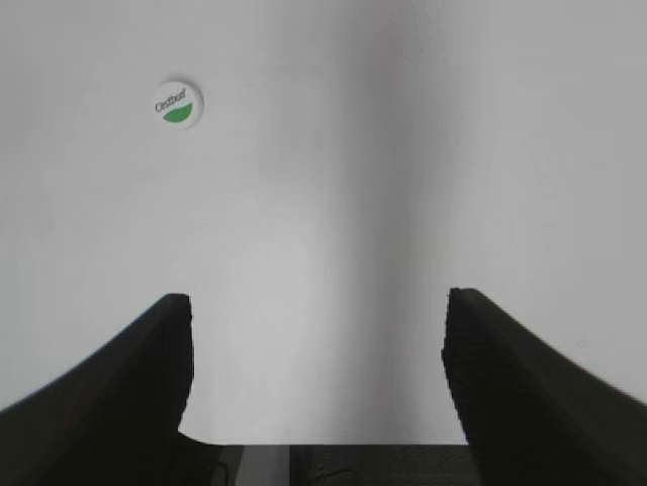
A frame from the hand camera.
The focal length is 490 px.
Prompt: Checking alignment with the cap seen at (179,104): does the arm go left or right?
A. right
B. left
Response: B

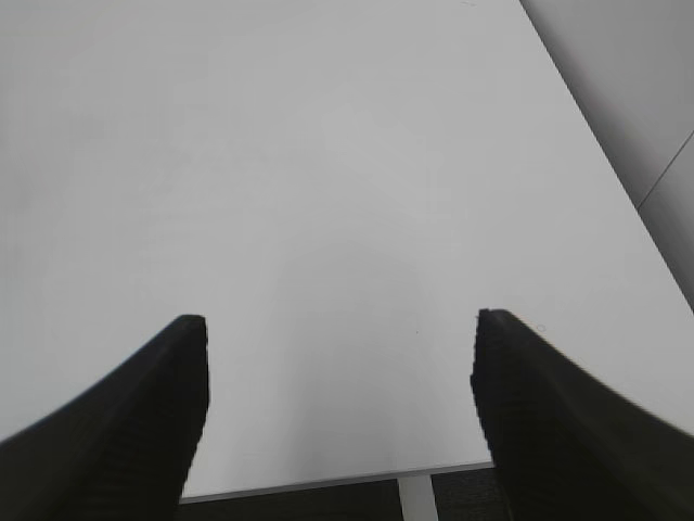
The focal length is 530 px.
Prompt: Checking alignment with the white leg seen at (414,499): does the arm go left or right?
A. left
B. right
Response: B

